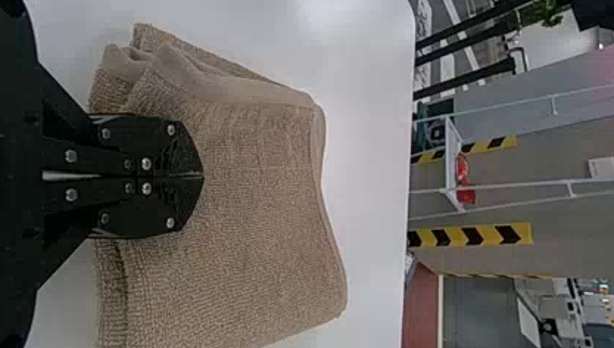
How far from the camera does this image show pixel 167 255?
0.189 m

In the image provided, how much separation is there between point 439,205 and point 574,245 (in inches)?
28.29

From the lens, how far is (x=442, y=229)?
2030 mm

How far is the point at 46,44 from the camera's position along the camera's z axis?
0.563 ft

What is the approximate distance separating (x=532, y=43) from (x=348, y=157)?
6431 millimetres

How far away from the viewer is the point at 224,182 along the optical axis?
228mm

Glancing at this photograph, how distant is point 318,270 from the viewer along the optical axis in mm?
279

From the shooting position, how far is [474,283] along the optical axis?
138.35 inches

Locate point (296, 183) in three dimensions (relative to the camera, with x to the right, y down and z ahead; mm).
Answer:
(-9, 8, 277)

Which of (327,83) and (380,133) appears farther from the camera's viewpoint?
(380,133)

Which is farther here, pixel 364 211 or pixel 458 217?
pixel 458 217

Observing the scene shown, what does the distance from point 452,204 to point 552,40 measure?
483.1 cm

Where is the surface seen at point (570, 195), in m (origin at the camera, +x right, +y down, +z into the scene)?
(1.303, 0.106, 1.556)

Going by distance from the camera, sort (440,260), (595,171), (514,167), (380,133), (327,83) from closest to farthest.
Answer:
(327,83), (380,133), (595,171), (514,167), (440,260)

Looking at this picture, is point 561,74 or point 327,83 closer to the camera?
point 327,83

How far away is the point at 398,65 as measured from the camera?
56.8 cm

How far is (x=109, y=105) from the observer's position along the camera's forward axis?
0.601 feet

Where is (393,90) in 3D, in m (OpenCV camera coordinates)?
(0.145, -0.139, 0.532)

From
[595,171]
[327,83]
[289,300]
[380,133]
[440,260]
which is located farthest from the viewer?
[440,260]

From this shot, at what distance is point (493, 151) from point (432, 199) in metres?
0.504

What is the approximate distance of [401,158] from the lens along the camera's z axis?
50.2 centimetres

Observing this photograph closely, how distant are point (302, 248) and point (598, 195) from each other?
6.194 ft

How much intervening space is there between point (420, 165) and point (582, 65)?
1.141 meters
